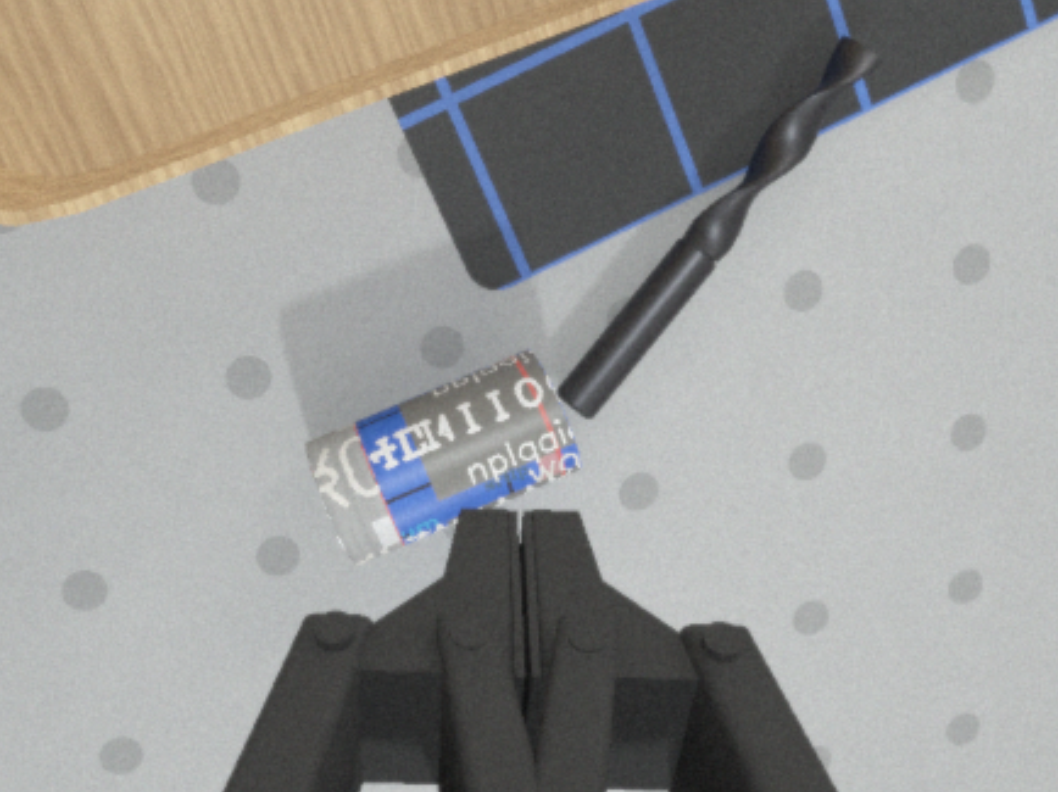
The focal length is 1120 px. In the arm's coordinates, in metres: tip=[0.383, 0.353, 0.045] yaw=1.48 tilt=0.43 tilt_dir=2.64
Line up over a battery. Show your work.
Battery: at (442, 456)
Where the gripper would land: (384, 315)
Gap right in the picture: about 0.011 m
Gap up in the picture: about -0.027 m
Picture right, in the arm's axes = (cos(yaw), sin(yaw)) = (cos(1.48), sin(1.48)) = (0.091, 0.996)
Picture up, in the arm's axes = (-sin(yaw), cos(yaw)) = (-0.996, 0.091)
Move = gap right * picture right + gap up * picture up = 0.011 * (0.091, 0.996) + (-0.027) * (-0.996, 0.091) = (0.028, 0.008) m
New position = tip + move = (0.383, 0.353) + (0.028, 0.008) = (0.411, 0.361) m
Distance to move = sqrt(0.028^2 + 0.008^2) = 0.029 m
Already lined up (within 0.02 m)? 0.029 >= 0.02, so no
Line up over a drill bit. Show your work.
Drill bit: at (708, 240)
Where the gripper would land: (384, 315)
Gap right in the picture: about 0.081 m
Gap up in the picture: about 0.021 m
Picture right, in the arm's axes = (cos(yaw), sin(yaw)) = (cos(1.48), sin(1.48)) = (0.091, 0.996)
Picture up, in the arm's axes = (-sin(yaw), cos(yaw)) = (-0.996, 0.091)
Move = gap right * picture right + gap up * picture up = 0.081 * (0.091, 0.996) + 0.021 * (-0.996, 0.091) = (-0.014, 0.083) m
New position = tip + move = (0.383, 0.353) + (-0.014, 0.083) = (0.369, 0.436) m
Distance to move = sqrt((-0.014)^2 + 0.083^2) = 0.084 m
Already lined up (within 0.02 m)? 0.084 >= 0.02, so no
